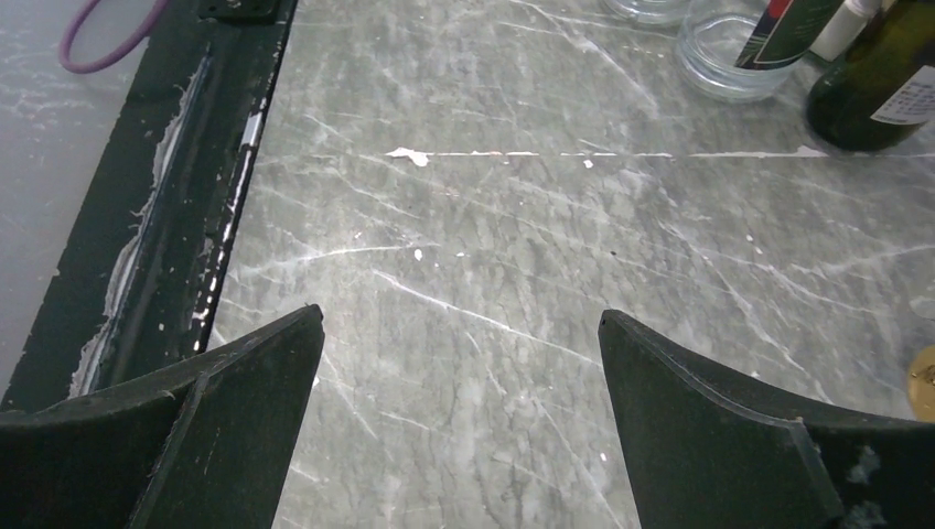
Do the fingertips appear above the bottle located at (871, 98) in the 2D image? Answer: No.
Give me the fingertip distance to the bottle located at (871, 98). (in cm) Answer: From the fingertips, the distance to the bottle located at (871, 98) comes to 33.5cm.
